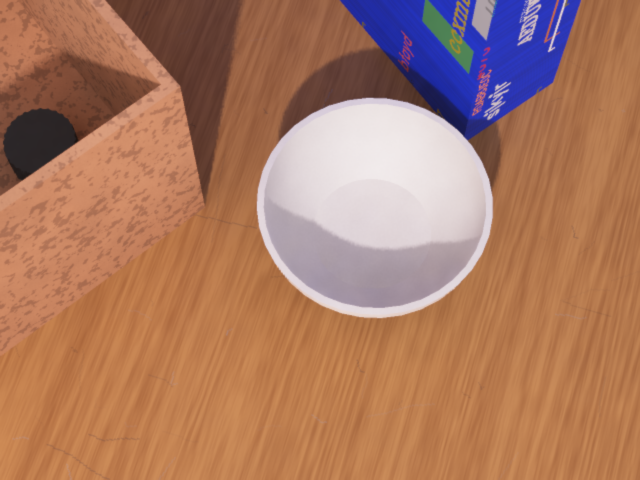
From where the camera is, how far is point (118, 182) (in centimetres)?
54.3

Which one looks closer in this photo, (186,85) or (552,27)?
(552,27)

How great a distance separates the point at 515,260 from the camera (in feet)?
2.02

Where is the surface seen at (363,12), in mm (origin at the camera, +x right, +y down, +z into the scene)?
(21, -112, 648)

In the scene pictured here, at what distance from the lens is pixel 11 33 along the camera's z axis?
65.7cm

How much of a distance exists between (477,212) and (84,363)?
191 mm

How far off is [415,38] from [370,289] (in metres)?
0.12

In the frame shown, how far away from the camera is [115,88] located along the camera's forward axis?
23.47 inches

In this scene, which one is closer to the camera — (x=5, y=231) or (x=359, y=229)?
(x=5, y=231)

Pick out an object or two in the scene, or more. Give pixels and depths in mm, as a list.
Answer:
- bowl (374, 207): 621 mm

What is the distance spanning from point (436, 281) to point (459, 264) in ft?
0.04

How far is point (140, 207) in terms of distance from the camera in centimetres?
57.6

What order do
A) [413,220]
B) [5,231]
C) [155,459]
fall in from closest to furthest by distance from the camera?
1. [5,231]
2. [155,459]
3. [413,220]

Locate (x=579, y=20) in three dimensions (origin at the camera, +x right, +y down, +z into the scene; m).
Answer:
(0.131, -0.111, 0.664)

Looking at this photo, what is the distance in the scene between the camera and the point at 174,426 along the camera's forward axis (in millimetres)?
586

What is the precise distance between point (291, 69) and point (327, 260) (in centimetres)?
10.5

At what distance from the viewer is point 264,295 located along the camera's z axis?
609 mm

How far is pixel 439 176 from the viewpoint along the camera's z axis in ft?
2.02
